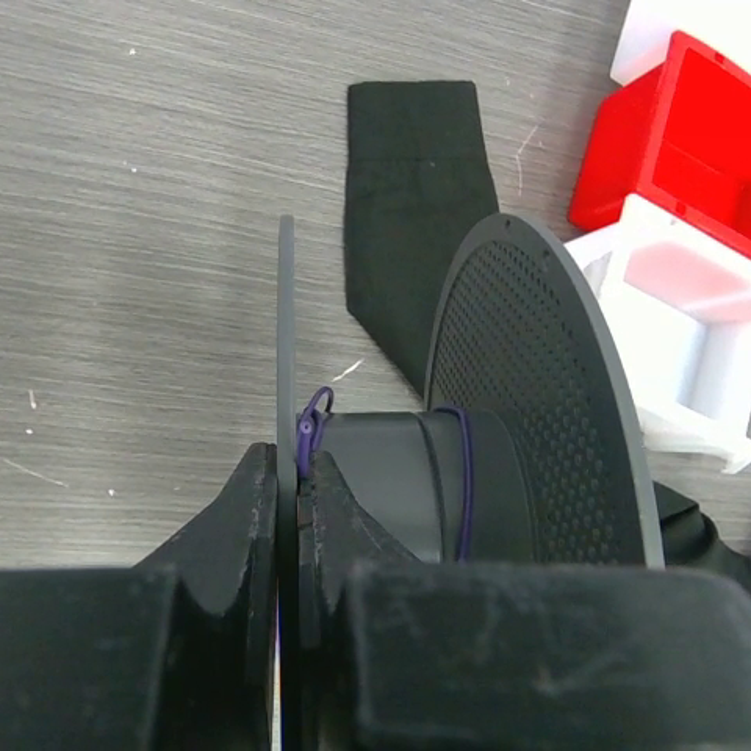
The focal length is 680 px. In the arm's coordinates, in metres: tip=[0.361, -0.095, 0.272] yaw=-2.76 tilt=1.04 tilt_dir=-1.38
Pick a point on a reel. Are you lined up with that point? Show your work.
Reel: at (548, 391)
Where the gripper would land if lowered vertically: (153, 468)
Error right in the image ≈ 0.056 m
Error up in the image ≈ 0.015 m
Image right, in the arm's axes = (cos(yaw), sin(yaw)) = (cos(-2.76), sin(-2.76)) = (-0.928, -0.372)
Image up, in the arm's axes = (-sin(yaw), cos(yaw)) = (0.372, -0.928)
Move = error right * image right + error up * image up = 0.056 * (-0.928, -0.372) + 0.015 * (0.372, -0.928) = (-0.046, -0.035) m
New position = tip + move = (0.361, -0.095) + (-0.046, -0.035) = (0.315, -0.130) m
Length of the move = sqrt((-0.046)^2 + (-0.035)^2) = 0.058 m
Lined up (within 0.02 m)? 0.058 >= 0.02, so no
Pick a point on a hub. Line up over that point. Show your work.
Hub: at (401, 470)
Where the gripper would land if lowered vertically: (153, 468)
Error right in the image ≈ 0.037 m
Error up in the image ≈ -0.002 m
Image right, in the arm's axes = (cos(yaw), sin(yaw)) = (cos(-2.76), sin(-2.76)) = (-0.928, -0.372)
Image up, in the arm's axes = (-sin(yaw), cos(yaw)) = (0.372, -0.928)
Move = error right * image right + error up * image up = 0.037 * (-0.928, -0.372) + (-0.002) * (0.372, -0.928) = (-0.035, -0.012) m
New position = tip + move = (0.361, -0.095) + (-0.035, -0.012) = (0.326, -0.107) m
Length of the move = sqrt((-0.035)^2 + (-0.012)^2) = 0.037 m
Already lined up (within 0.02 m)? 0.037 >= 0.02, so no
